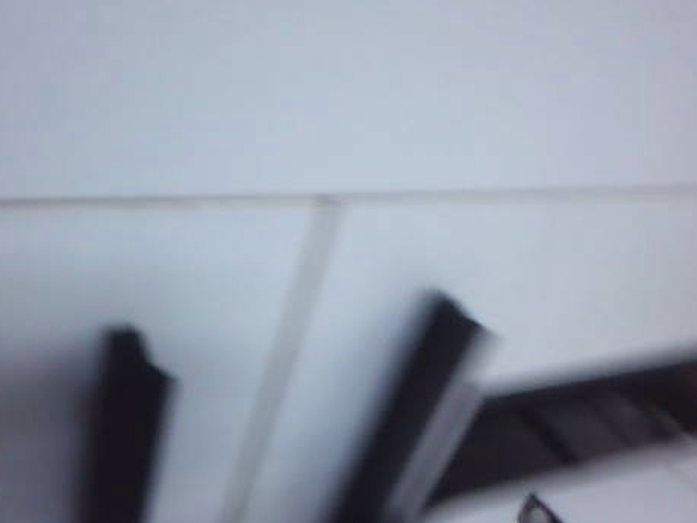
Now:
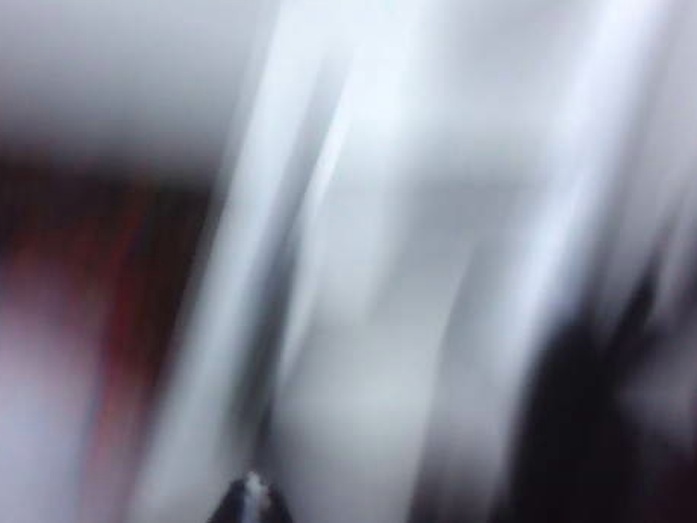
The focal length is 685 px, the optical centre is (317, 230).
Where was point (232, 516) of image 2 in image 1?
on the gripper
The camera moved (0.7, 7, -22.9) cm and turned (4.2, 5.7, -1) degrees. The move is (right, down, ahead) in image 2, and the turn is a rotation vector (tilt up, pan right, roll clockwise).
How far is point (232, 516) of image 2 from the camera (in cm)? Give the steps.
Match in image 1: it moves with the camera, so can't triangulate
Depth by eye ≈ 8.7 cm
